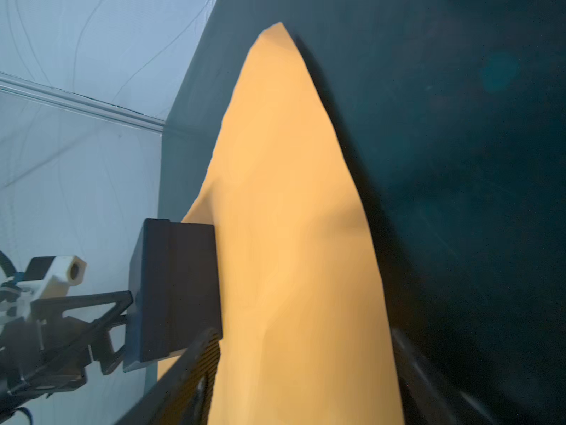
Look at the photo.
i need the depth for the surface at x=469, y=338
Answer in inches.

3.4

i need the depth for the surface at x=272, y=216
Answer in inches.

6.9

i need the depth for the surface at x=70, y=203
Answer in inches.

24.6

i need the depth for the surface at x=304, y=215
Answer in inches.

5.8

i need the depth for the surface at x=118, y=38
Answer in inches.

19.9

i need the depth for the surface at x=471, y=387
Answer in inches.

3.4

